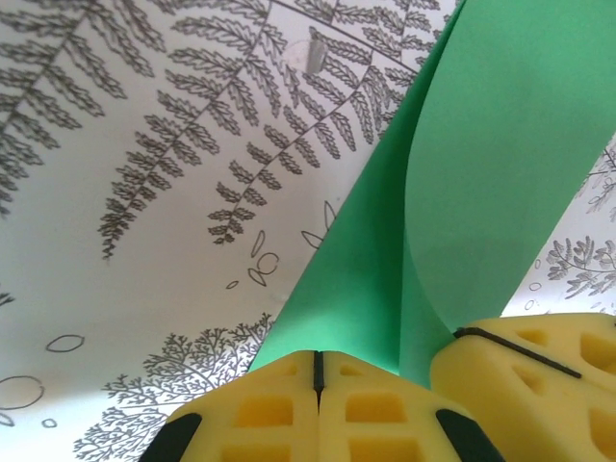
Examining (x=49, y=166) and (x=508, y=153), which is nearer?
(x=49, y=166)

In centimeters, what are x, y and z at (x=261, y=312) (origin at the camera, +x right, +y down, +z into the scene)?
(-1.3, 2.1, 9.8)

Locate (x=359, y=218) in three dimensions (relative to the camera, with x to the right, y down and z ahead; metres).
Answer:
(0.013, -0.003, 0.101)

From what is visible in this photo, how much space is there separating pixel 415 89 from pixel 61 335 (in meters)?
0.096

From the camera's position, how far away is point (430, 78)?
0.093 m

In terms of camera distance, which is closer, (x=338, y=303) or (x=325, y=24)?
(x=325, y=24)

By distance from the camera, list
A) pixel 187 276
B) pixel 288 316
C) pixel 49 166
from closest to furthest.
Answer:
pixel 49 166 < pixel 187 276 < pixel 288 316

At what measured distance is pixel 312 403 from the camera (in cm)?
6.6

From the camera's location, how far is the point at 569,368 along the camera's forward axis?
71 millimetres

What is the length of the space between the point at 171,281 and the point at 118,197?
0.072ft

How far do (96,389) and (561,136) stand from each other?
162 mm

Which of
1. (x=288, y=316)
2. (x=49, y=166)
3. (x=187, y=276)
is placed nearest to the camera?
(x=49, y=166)

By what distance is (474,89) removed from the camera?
10.2cm

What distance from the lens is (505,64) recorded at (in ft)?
0.339

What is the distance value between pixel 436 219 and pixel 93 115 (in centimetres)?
9.5

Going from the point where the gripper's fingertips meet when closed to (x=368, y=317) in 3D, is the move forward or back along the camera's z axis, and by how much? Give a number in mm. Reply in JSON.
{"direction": "forward", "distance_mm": 23}

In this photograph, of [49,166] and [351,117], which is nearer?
[49,166]

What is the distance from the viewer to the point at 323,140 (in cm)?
8.5

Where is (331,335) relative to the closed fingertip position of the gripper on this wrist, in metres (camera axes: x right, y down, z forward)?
(0.004, -0.003, 0.019)

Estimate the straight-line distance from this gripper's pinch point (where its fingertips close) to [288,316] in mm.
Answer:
17

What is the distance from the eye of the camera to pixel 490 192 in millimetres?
125

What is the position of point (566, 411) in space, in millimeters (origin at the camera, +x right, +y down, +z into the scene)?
(43, 30, 63)

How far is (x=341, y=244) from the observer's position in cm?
10.1

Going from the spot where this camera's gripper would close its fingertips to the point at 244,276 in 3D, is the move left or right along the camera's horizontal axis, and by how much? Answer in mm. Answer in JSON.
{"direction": "left", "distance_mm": 18}

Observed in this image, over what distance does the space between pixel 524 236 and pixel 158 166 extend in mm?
138

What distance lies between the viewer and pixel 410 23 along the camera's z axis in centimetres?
8.3
